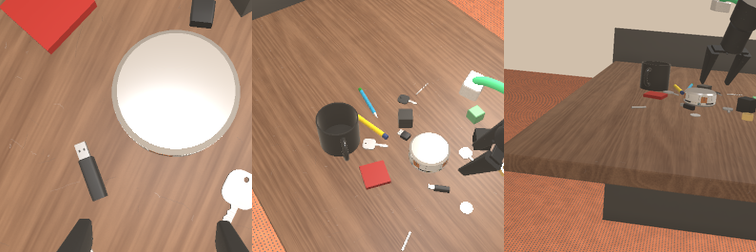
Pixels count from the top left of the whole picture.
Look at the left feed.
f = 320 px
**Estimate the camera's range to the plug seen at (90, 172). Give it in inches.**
The depth is 9.0 inches.

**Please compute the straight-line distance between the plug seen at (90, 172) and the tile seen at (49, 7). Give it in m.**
About 0.131 meters, straight-line.

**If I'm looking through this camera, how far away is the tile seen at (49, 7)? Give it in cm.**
It's 25.3 centimeters away.

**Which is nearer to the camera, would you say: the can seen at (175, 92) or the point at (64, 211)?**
The can seen at (175, 92) is nearer the lens.

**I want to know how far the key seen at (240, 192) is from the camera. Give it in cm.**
Around 22.1 centimeters.

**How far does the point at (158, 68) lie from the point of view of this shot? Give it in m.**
Looks like 0.209 meters.

